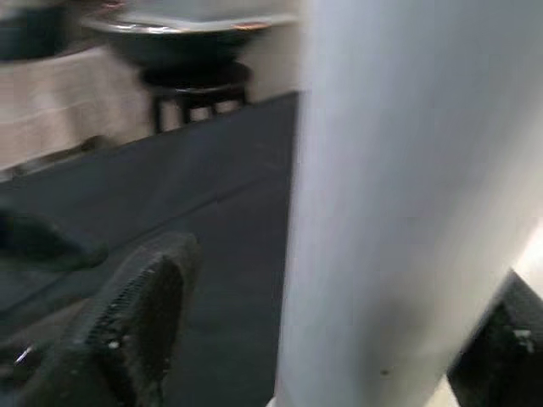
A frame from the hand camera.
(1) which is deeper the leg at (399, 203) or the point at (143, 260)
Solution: It's the point at (143, 260).
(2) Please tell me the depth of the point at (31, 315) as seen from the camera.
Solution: Maybe 21.2 cm.
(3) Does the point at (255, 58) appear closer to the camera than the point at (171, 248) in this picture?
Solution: No
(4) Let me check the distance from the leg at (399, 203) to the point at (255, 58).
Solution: It's about 85.8 cm.
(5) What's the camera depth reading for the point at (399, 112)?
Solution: 4.2 cm.
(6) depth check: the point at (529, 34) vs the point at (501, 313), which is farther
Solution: That would be the point at (501, 313).
